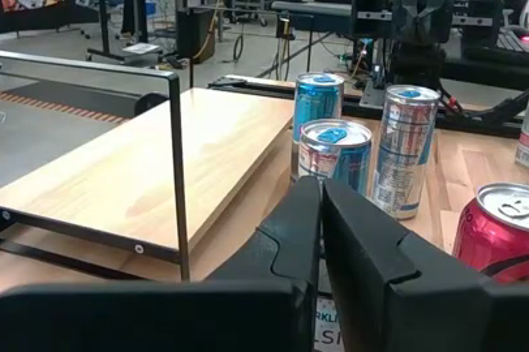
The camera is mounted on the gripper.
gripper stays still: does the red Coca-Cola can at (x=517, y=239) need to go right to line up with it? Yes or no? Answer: no
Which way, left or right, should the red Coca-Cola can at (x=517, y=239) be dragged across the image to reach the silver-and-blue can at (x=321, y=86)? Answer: left
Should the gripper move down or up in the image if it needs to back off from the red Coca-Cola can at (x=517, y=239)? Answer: up
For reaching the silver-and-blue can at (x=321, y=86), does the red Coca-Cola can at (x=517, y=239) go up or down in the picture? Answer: up
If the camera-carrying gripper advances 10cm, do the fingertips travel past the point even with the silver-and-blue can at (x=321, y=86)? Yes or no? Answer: no
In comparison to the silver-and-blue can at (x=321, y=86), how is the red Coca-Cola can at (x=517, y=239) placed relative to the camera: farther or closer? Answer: closer
